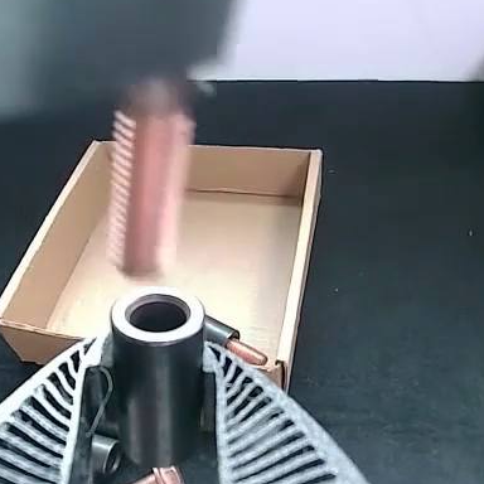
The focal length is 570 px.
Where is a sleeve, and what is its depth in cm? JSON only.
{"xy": [154, 400], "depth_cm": 11.8}
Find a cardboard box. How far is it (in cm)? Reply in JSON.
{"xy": [301, 247], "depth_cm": 30.3}
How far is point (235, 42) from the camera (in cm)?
47.7
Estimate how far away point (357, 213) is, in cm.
37.0
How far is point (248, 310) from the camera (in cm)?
32.9
